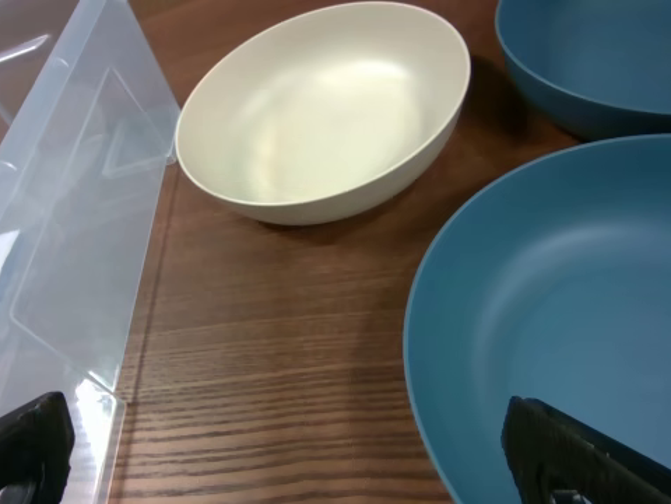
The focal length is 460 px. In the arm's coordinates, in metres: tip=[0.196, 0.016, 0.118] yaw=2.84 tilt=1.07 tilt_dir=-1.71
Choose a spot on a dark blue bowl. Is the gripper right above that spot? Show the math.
Dark blue bowl: pixel (596, 308)
Spot straight below the gripper: (385, 498)
Offset right in the picture ≈ 0.107 m
Offset up in the picture ≈ 0.076 m
Picture right, in the arm's axes = (cos(yaw), sin(yaw)) = (cos(2.84), sin(2.84)) = (-0.955, 0.297)
Picture up, in the arm's axes = (-sin(yaw), cos(yaw)) = (-0.297, -0.955)
Move = offset right × picture right + offset up × picture up = 0.107 × (-0.955, 0.297) + 0.076 × (-0.297, -0.955) = (-0.125, -0.041) m
New position = tip + move = (0.196, 0.016) + (-0.125, -0.041) = (0.071, -0.025) m
Distance to move = √((-0.125)² + (-0.041)²) = 0.132 m
Lined up (within 0.02 m)? 0.132 ≥ 0.02, so no
